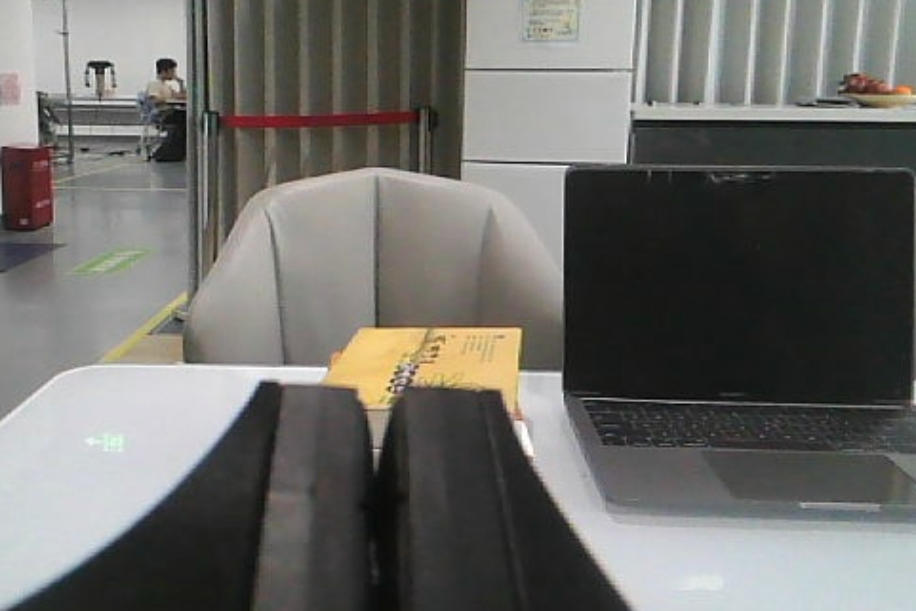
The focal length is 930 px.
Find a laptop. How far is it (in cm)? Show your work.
Pixel: (736, 377)
Opposite edges: (566, 341), (913, 341)
Size in pixels = 913 − 566 = 347 px
True size ≈ 29.6 cm
Distance = focal length × true size / size in pixels = 930 × 29.6 / 347 = 79.3 cm
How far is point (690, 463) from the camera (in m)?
0.681
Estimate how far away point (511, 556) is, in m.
0.083
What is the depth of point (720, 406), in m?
0.797
